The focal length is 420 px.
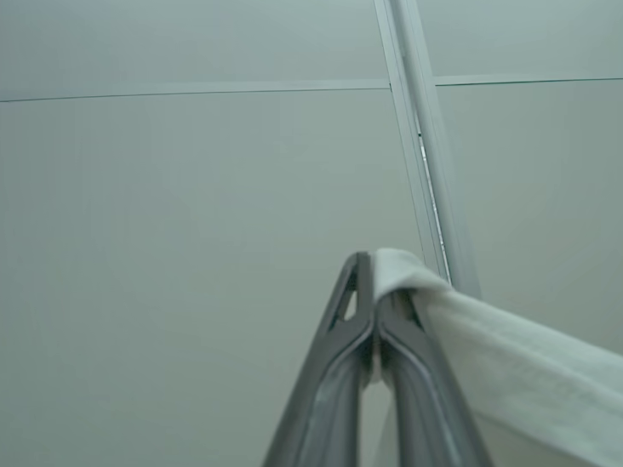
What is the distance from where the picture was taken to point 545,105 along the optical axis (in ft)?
2.10

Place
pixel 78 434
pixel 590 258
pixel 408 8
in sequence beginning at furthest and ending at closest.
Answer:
pixel 408 8 → pixel 590 258 → pixel 78 434

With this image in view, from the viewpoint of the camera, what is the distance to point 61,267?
557mm

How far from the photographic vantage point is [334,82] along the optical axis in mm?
632

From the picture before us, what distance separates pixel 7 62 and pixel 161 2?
0.729ft

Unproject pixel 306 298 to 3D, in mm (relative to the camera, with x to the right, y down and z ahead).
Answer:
(-3, 86, 555)

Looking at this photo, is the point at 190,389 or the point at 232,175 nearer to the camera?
the point at 190,389

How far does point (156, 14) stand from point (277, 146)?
0.895ft

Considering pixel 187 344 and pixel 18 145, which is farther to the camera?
pixel 18 145

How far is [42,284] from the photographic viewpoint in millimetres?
551

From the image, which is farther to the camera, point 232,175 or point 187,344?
point 232,175

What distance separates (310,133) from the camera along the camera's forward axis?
61.5 centimetres

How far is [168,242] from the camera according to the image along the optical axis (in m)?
0.57

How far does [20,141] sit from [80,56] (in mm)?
143

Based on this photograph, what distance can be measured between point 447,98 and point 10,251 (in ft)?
2.06

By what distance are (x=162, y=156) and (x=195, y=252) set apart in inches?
5.52

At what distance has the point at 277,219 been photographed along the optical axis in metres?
0.58

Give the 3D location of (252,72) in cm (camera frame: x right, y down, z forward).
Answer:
(-8.3, -23.6, 63.3)

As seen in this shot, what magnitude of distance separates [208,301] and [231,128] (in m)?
0.24

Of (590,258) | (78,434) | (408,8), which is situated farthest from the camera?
(408,8)

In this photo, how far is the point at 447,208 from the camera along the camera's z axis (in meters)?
0.58

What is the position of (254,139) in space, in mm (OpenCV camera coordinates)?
(-77, -134, 611)

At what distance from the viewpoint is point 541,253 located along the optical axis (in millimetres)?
573
